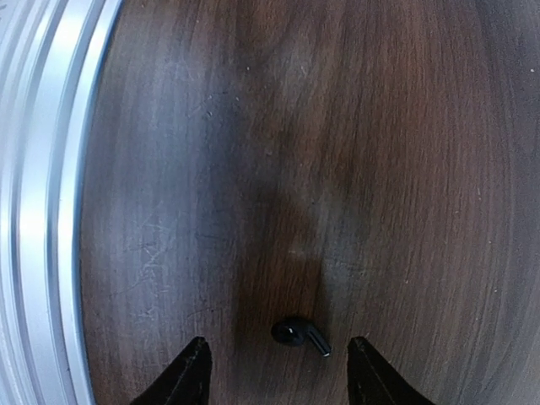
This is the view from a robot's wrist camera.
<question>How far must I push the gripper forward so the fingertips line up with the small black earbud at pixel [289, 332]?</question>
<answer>Approximately 0.024m.</answer>
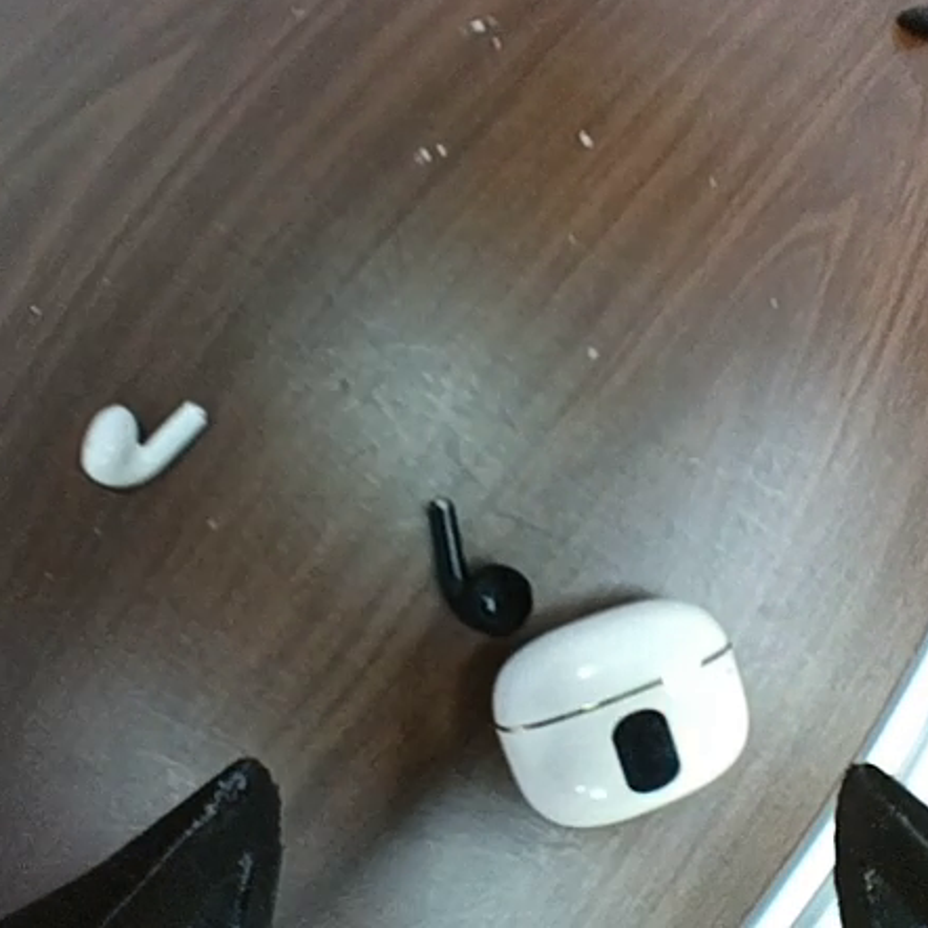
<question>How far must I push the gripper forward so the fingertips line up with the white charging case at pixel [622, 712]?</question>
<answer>Approximately 0.038m.</answer>
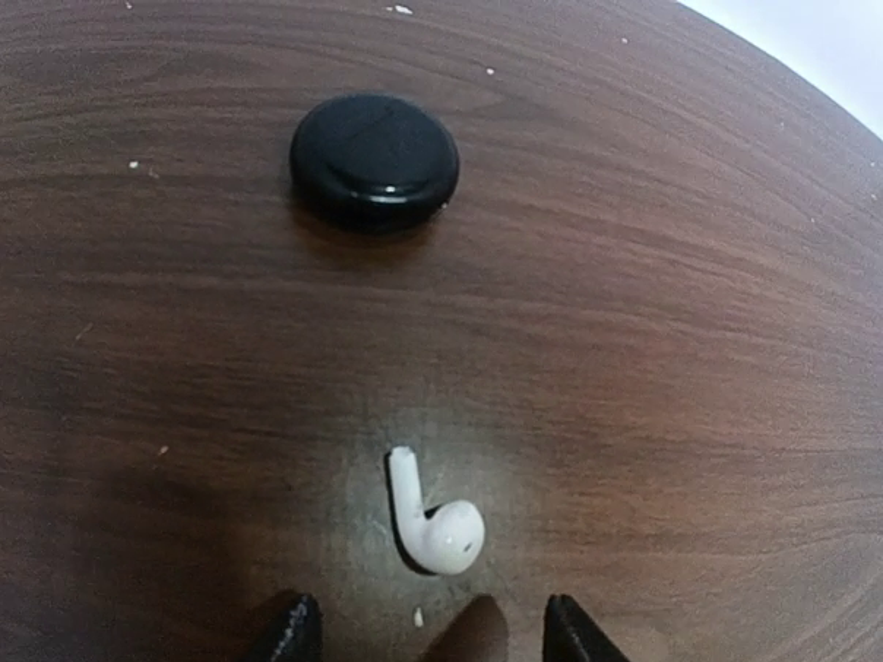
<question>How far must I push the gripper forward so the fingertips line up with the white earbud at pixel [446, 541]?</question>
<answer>Approximately 0.014m.</answer>
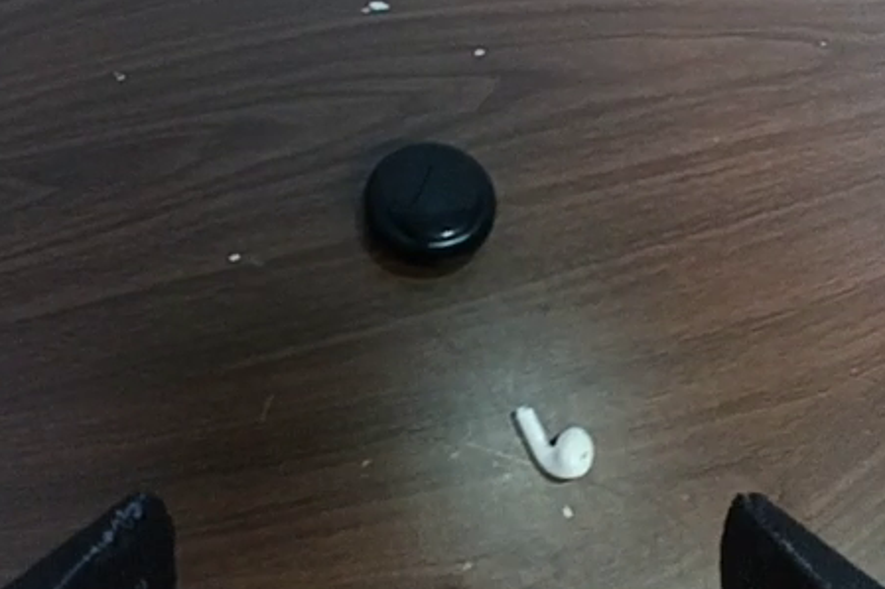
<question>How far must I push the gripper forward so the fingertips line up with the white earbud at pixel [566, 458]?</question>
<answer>Approximately 0.094m.</answer>
